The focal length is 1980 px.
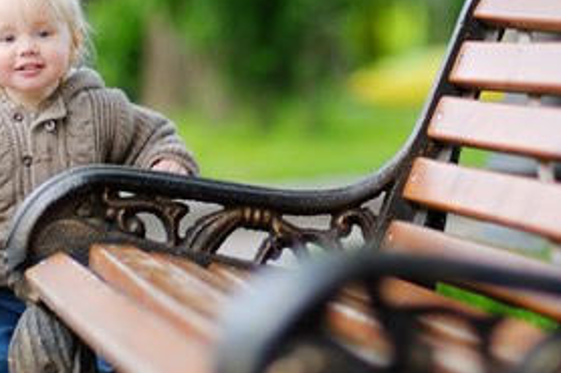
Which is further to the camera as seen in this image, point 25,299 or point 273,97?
point 273,97

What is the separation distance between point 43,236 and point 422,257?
1746 mm

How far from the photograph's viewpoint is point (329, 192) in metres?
4.31

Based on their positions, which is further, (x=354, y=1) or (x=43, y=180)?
(x=354, y=1)

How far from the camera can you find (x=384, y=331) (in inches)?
101

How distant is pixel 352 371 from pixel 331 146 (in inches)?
493

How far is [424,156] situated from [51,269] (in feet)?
3.00

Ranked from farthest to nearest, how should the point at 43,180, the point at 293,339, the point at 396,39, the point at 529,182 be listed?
the point at 396,39 → the point at 43,180 → the point at 529,182 → the point at 293,339

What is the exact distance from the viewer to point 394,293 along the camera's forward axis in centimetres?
376

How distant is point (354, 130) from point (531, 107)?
42.6ft

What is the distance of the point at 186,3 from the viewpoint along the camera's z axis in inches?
614

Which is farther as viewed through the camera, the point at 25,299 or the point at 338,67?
the point at 338,67

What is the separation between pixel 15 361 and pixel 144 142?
73cm

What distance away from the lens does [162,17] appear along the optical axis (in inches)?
635

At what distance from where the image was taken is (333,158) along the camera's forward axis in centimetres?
1358

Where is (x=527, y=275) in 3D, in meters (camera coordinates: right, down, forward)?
(0.32, 0.11, 2.52)

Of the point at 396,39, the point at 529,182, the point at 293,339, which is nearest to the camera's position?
the point at 293,339

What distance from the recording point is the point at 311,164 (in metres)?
13.0

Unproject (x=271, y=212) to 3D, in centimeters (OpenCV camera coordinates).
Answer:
(-2, 6, 435)

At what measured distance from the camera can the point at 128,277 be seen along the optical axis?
3800 millimetres

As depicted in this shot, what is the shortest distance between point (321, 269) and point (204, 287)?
134 centimetres

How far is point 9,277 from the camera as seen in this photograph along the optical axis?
13.6ft

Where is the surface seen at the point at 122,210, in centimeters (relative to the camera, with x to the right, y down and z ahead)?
(-34, 5, 426)
